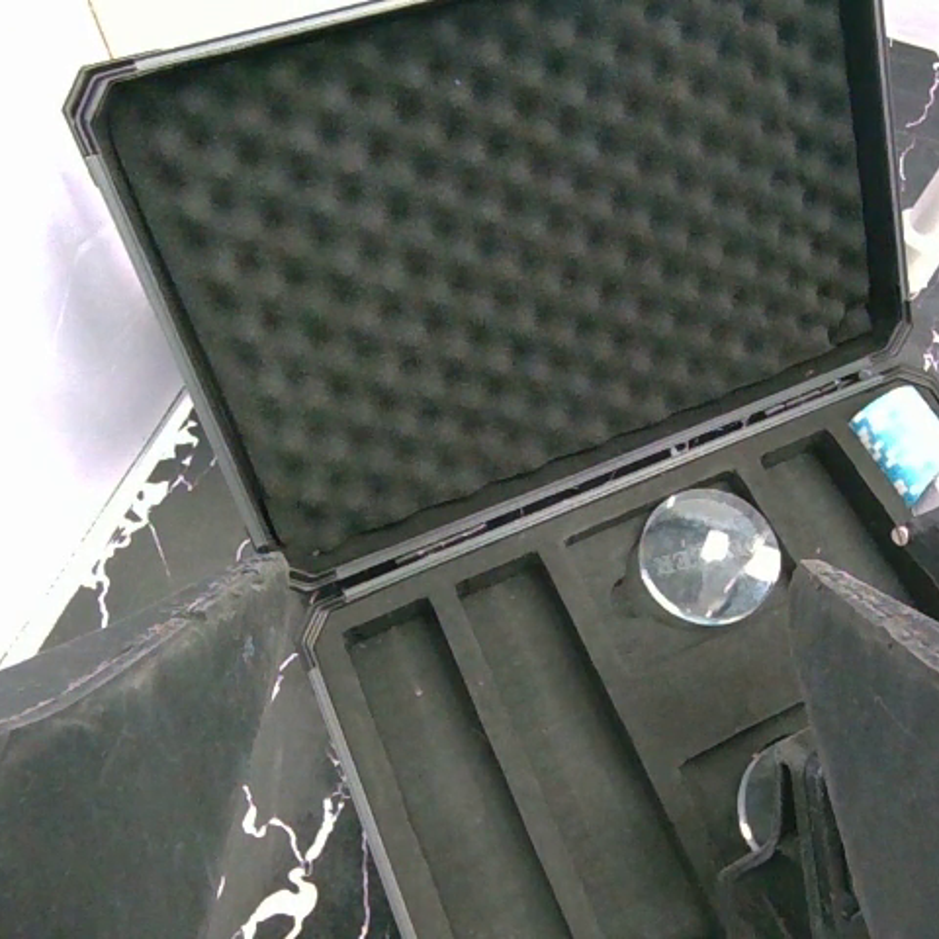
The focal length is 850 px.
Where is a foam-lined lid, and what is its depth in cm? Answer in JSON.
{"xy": [509, 223], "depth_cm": 36.3}
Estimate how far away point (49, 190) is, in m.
0.347
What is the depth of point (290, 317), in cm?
34.2
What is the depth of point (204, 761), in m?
0.115
